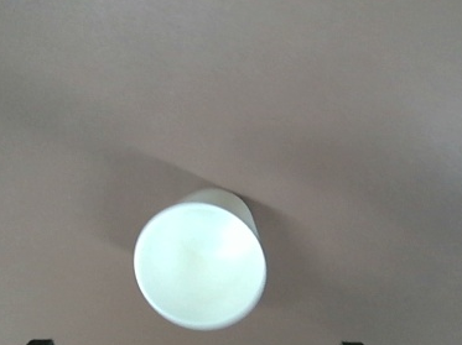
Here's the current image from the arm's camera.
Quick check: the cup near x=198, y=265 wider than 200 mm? no
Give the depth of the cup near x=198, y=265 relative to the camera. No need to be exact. 297 mm
